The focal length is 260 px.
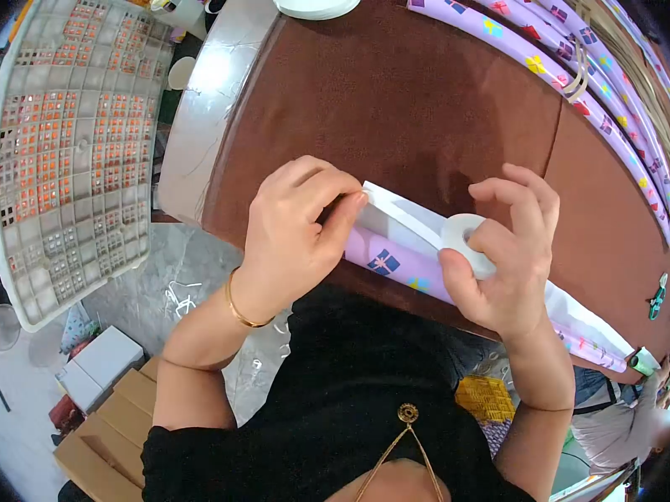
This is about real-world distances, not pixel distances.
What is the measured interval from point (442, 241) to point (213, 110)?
0.24m

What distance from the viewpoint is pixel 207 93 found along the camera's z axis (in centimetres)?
20.1

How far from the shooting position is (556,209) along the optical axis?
0.13 m

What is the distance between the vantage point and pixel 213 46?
183mm

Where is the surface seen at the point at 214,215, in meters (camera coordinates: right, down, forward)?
(-0.122, -0.036, 0.240)

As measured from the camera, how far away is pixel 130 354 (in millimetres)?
1372

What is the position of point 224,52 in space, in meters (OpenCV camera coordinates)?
(-0.112, -0.204, 0.185)

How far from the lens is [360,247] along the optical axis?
20.9 cm

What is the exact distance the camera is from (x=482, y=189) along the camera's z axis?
0.16m

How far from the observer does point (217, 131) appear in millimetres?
212

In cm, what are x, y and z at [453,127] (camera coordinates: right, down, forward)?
(10.7, -11.0, 19.3)

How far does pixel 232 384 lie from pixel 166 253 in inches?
34.03

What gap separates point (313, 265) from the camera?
0.567ft

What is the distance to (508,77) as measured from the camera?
167mm

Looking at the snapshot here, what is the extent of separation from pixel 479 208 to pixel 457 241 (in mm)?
58

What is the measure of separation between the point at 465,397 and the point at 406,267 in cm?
120.2
